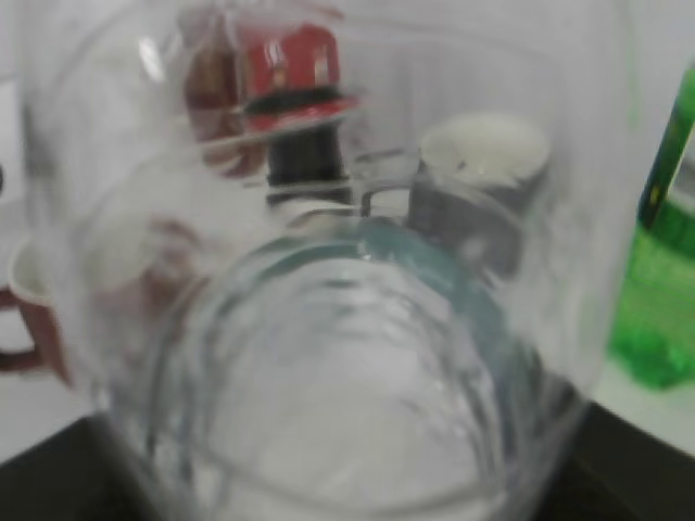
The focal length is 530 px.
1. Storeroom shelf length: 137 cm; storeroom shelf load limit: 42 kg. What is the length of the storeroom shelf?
137 cm
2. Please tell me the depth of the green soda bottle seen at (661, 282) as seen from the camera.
9.6 in
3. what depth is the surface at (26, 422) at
10.5 in
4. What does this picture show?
A blurry close-up of a clear, see-through container in front of the gripper, with mugs, a red and black object and a green bottle on a pale surface behind it.
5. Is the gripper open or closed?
Open, around the clear container
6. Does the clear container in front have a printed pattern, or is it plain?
Plain and see-through
